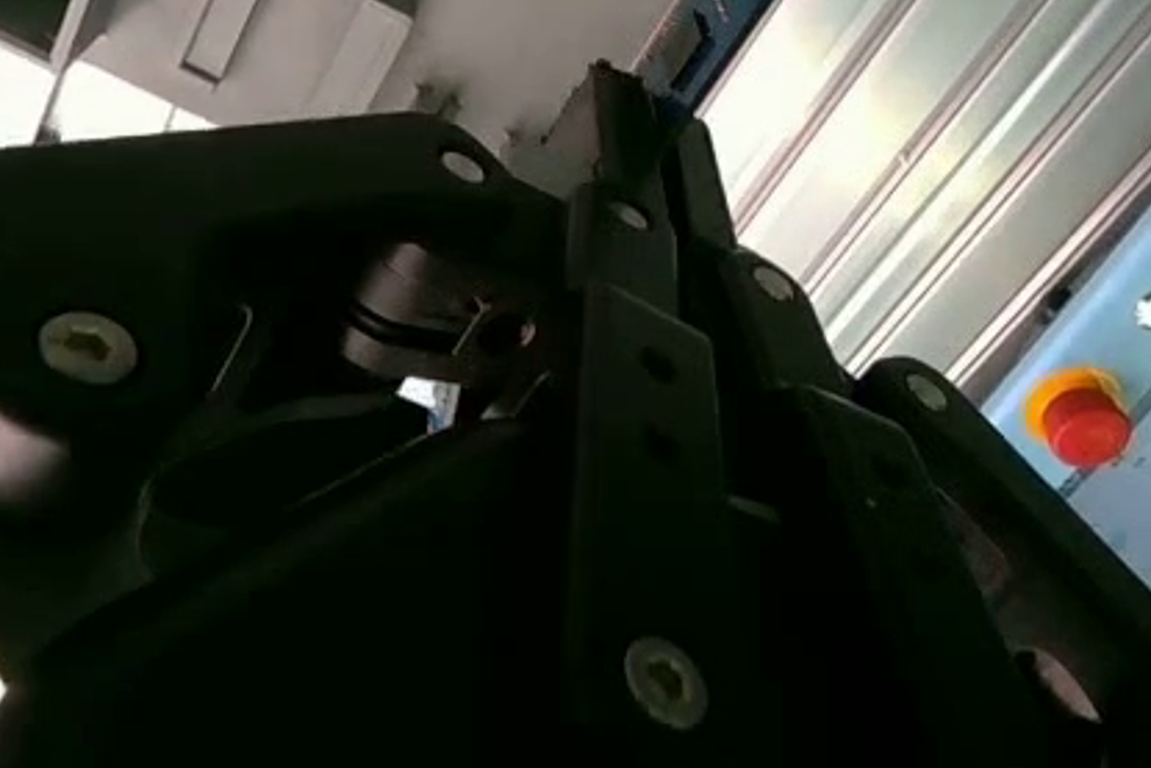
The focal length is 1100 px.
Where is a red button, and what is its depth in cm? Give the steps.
Location: (1088, 428)
Endpoints: (1046, 428), (1130, 428)
Apparent span = 1130 - 1046 = 84 px
True span: about 2.9 cm
Depth = focal length * true span / apparent span = 1100 * 2.9 / 84 = 38.0 cm
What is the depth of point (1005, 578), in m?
0.108
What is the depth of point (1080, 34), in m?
0.375
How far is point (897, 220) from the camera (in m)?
0.412
